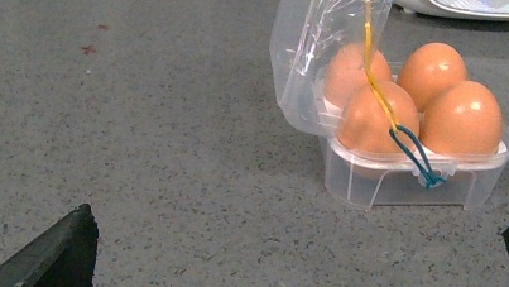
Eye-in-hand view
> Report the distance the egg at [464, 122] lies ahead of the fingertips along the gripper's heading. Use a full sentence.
The approach depth from the fingertips to the egg at [464, 122] is about 135 mm.
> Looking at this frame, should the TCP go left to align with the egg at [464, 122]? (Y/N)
N.
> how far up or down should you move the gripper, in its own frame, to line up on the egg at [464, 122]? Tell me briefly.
The gripper should go 56 mm down.
